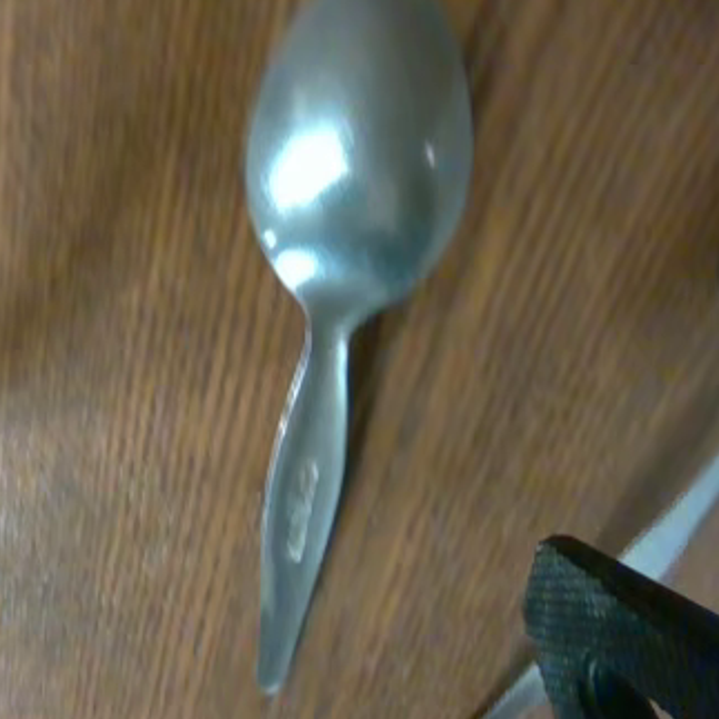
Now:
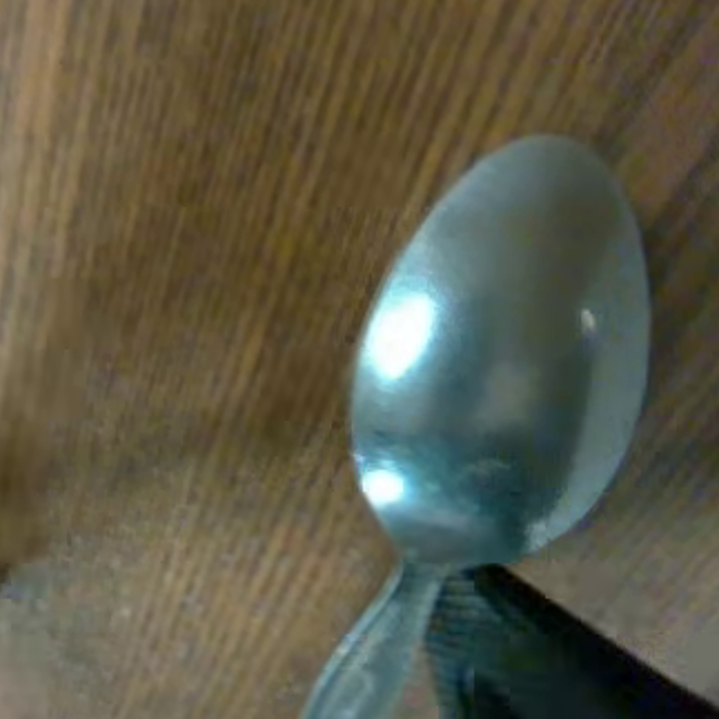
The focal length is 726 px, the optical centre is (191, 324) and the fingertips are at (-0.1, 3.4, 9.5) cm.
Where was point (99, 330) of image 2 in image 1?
[44, 163]
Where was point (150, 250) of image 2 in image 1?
[76, 89]
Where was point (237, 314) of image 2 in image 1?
[152, 140]
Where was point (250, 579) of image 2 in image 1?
[204, 398]
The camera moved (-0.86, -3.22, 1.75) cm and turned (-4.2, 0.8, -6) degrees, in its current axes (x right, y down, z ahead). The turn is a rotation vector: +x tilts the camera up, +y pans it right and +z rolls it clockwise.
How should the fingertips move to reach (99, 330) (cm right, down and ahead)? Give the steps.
Match in image 1: (44, 163)
Lens distortion: small
Corrected for the turn = (44, 163) rotated by (4.2, -0.8, 6) degrees = (51, 90)
Shift in y = 90 − 330 = -240 px
Pixels from centre = 90 − 324 = -234 px
Depth = (focal length × move down − pixels from centre × move ahead) ÷ shift = (726 × (-3.22) − (-234) × 1.75) ÷ (-240) = (-2337.72 − (-409.5)) ÷ (-240) = -1928.22 ÷ (-240) = 8.0 cm
Right of the camera = (x − centre x) × depth ÷ focal length = (99 − 191) × 8.0 ÷ 726 = -1.0 cm
Down from the camera = (y − centre y) × depth ÷ focal length = (330 − 324) × 8.0 ÷ 726 = 0.1 cm
From the fingertips = (right, down, depth) − fingertips = (-1.0, 0.1, 8.0) − (-0.1, 3.4, 9.5) = (-0.9, -3.3, -1.5) cm
Between the fingers? no
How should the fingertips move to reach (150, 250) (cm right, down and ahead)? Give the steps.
Match in image 1: (76, 89)
Lens distortion: small
Corrected for the turn = (76, 89) rotated by (4.2, -0.8, 6) degrees = (91, 16)
Shift in y = 16 − 250 = -234 px
Pixels from centre = 16 − 324 = -308 px
Depth = (focal length × move down − pixels from centre × move ahead) ÷ shift = (726 × (-3.22) − (-308) × 1.75) ÷ (-234) = (-2337.72 − (-539)) ÷ (-234) = -1798.72 ÷ (-234) = 7.7 cm
Right of the camera = (x − centre x) × depth ÷ focal length = (150 − 191) × 7.7 ÷ 726 = -0.4 cm
Down from the camera = (y − centre y) × depth ÷ focal length = (250 − 324) × 7.7 ÷ 726 = -0.8 cm
From the fingertips = (right, down, depth) − fingertips = (-0.4, -0.8, 7.7) − (-0.1, 3.4, 9.5) = (-0.3, -4.2, -1.8) cm
Between the fingers? no
